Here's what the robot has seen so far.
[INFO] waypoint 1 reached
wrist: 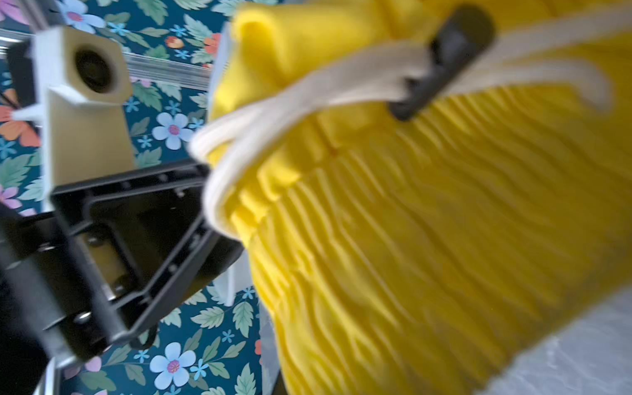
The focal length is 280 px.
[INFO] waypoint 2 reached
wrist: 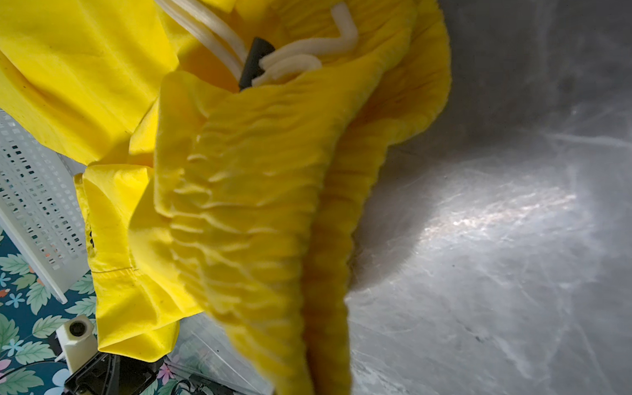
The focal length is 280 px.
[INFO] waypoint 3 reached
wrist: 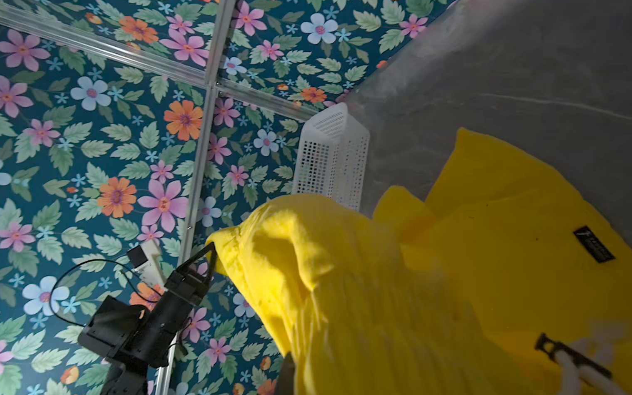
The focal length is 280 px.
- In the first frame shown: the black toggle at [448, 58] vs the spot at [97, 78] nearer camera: the black toggle at [448, 58]
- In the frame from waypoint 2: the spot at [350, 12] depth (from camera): 3.9 inches
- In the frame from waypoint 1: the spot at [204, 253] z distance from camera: 4.3 inches
